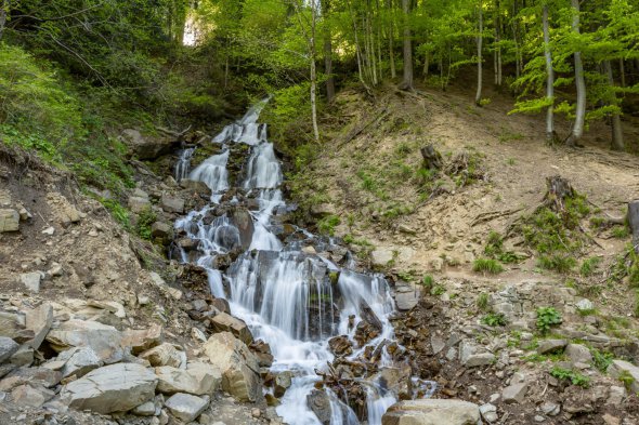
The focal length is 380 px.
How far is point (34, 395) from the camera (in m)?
3.24
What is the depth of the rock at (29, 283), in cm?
506.2
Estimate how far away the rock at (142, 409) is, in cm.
385.2
